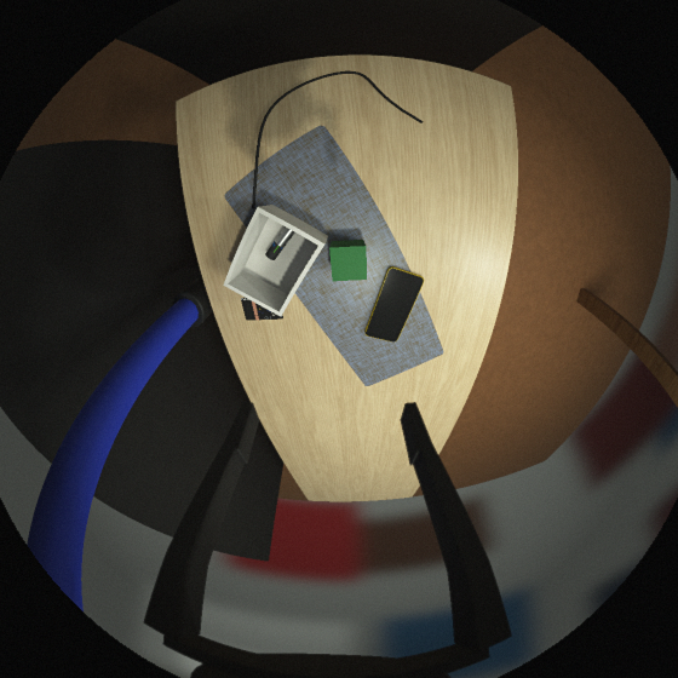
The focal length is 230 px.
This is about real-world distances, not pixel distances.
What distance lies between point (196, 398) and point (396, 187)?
31.01 inches

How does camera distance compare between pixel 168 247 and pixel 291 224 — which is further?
pixel 168 247

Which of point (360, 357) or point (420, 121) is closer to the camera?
point (420, 121)

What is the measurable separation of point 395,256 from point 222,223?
0.33 m

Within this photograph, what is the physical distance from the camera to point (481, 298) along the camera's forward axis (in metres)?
0.43

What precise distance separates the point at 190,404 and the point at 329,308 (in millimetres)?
545

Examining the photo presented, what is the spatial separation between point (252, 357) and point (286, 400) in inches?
6.43

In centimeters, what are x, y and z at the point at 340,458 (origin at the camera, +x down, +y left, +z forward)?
(46.0, -0.7, 81.8)

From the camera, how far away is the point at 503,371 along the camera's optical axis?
1.69m

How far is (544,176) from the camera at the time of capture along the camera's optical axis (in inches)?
31.09

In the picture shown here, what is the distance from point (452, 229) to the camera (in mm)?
357

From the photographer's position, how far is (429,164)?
29.3 centimetres

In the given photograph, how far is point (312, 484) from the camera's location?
101.4 cm

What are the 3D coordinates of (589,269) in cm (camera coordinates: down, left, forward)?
(-58.7, -210.7, 107.3)

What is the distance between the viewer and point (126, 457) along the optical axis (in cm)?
32.0

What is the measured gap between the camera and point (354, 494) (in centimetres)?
109.9
